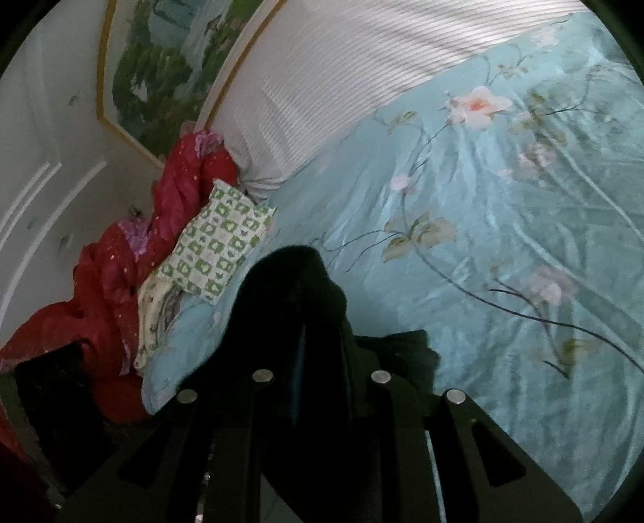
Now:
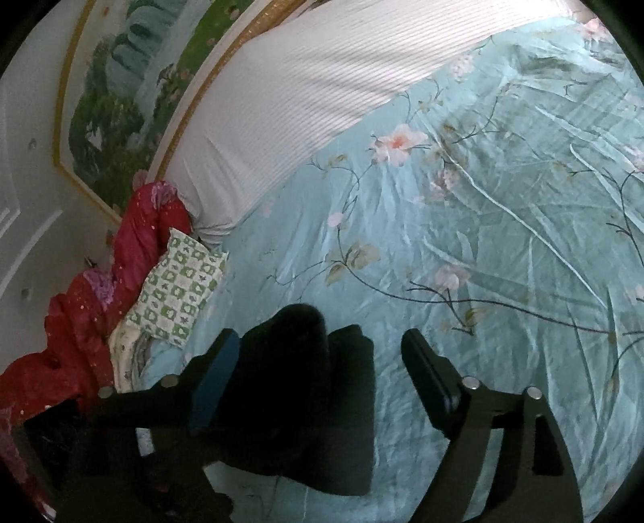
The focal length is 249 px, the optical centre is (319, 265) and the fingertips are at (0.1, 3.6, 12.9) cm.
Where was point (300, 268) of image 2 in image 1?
[353, 234]
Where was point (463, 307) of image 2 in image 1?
[562, 335]
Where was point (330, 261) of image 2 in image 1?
[390, 231]
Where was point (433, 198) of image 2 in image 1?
[525, 174]
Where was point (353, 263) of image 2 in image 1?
[420, 239]
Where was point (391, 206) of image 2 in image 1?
[470, 176]
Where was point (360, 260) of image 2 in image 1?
[429, 236]
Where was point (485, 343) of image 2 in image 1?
[580, 394]
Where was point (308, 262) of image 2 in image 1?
[363, 229]
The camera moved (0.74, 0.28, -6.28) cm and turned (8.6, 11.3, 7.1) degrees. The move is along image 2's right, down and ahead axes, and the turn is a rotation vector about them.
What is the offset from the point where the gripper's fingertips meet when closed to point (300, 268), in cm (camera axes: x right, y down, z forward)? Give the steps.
Match in image 1: (353, 234)
Lens distortion: small
Without the rotation = (353, 234) rotated by (-8.6, -11.3, -7.1) degrees = (302, 271)
Parallax in y = 271 - 268 = 3 px, too small to triangulate
Estimated depth ≈ 38.5 cm
Right of the camera = (x - centre x) * depth / focal length = (300 - 319) * 38.5 / 249 = -2.9 cm
Down from the camera = (y - centre y) * depth / focal length = (268 - 265) * 38.5 / 249 = 0.5 cm
From the fingertips = (right, down, depth) - fingertips = (-2.9, 0.5, 38.5) - (0.1, 3.6, 12.9) = (-3.0, -3.1, 25.6) cm
Would closing now pinch that exact spot? no
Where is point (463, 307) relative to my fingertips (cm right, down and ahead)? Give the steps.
Match in image 1: (562, 335)
Lens distortion: too large to triangulate
Estimated depth ≈ 15.6 cm
Right of the camera ≈ 10.3 cm
Down from the camera ≈ 3.1 cm
From the fingertips = (right, down, depth) - fingertips = (10.3, 3.1, 15.6) - (0.1, 3.6, 12.9) = (10.2, -0.5, 2.7) cm
Would closing now pinch that exact spot? no
